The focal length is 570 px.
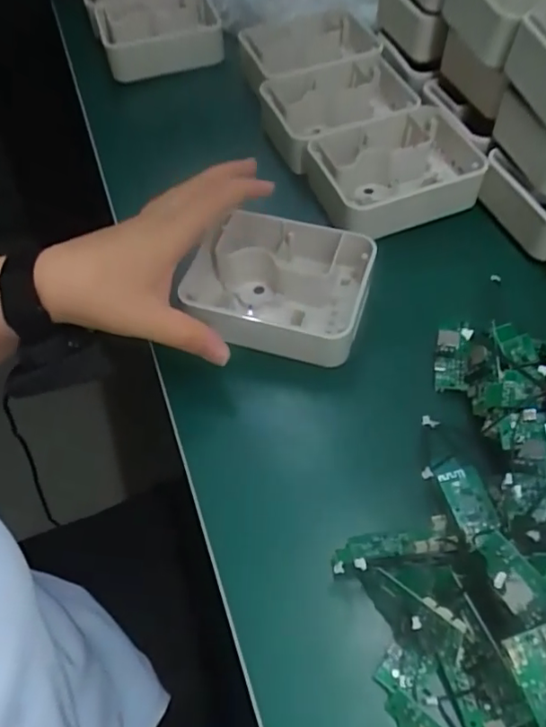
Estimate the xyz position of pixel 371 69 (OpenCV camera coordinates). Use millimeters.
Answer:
(93, -279, 542)

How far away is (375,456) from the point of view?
0.465 metres

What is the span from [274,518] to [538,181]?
0.354 metres

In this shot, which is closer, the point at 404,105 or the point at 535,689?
the point at 535,689

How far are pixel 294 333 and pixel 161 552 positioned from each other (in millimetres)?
283

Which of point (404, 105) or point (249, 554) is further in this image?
point (249, 554)

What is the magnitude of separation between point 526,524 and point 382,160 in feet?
1.019

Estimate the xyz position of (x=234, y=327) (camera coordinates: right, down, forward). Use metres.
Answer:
(-0.027, -0.025, 0.397)

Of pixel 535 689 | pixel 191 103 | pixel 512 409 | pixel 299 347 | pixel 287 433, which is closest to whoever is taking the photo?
pixel 535 689

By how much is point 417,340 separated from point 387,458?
0.106m

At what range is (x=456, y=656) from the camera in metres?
0.286

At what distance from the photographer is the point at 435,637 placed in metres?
0.292

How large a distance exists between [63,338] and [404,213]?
27.5 cm

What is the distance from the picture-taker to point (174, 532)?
0.550m

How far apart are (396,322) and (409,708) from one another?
25.5cm

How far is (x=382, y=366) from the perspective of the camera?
1.369 feet

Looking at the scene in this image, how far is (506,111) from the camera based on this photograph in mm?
448

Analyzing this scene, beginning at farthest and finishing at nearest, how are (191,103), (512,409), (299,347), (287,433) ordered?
(191,103), (287,433), (299,347), (512,409)

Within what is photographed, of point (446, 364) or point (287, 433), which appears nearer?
point (446, 364)

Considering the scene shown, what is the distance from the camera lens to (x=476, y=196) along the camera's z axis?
1.531ft

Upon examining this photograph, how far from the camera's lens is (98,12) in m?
0.621

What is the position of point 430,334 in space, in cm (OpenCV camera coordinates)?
(11.5, -2.1, 41.5)

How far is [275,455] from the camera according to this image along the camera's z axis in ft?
1.568
